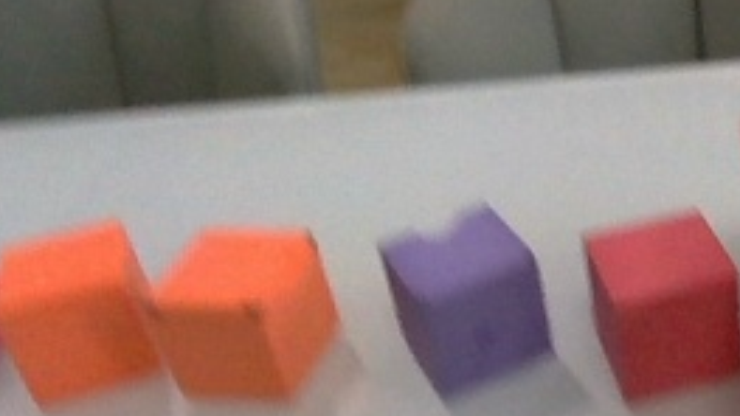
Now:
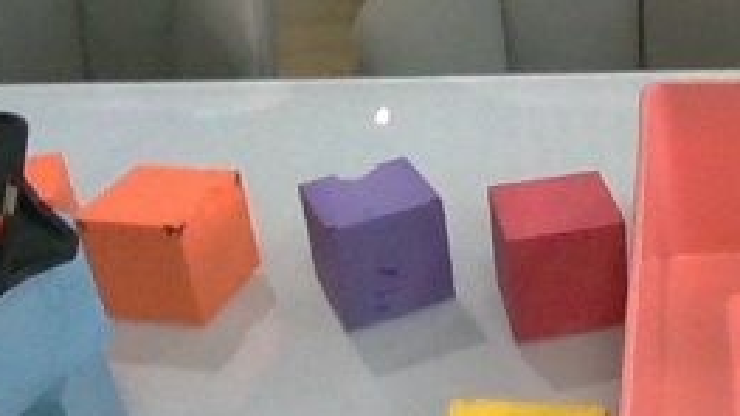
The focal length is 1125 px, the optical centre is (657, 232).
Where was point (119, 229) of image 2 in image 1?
[196, 314]
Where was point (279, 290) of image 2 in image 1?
[364, 353]
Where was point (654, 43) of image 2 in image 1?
[712, 25]
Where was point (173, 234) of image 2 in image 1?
[253, 317]
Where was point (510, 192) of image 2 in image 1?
[608, 242]
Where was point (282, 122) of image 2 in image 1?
[340, 149]
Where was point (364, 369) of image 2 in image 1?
out of view
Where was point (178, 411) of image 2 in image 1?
out of view
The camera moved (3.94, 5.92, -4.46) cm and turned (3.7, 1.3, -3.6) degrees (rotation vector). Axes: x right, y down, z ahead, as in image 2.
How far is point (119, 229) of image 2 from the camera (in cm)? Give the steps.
In image 1: (196, 314)
Lens distortion: small
With the camera's turn undone = (196, 314) rotated by (-3.7, -1.3, 3.6) degrees = (156, 358)
Shift in y = 358 − 229 = 129 px
Pixels from centre = 358 − 232 = 126 px
Depth = (focal length × move down − pixels from centre × move ahead) ÷ shift = (1125 × 5.92 − 126 × (-4.46)) ÷ 129 = (6660 − (-561.96)) ÷ 129 = 7221.96 ÷ 129 = 56.0 cm
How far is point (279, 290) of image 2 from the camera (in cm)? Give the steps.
In image 1: (364, 353)
Lens distortion: small
With the camera's turn undone = (364, 353) rotated by (-3.7, -1.3, 3.6) degrees = (324, 408)
Shift in y = 408 − 290 = 118 px
Pixels from centre = 408 − 232 = 176 px
Depth = (focal length × move down − pixels from centre × move ahead) ÷ shift = (1125 × 5.92 − 176 × (-4.46)) ÷ 118 = (6660 − (-784.96)) ÷ 118 = 7444.96 ÷ 118 = 63.1 cm
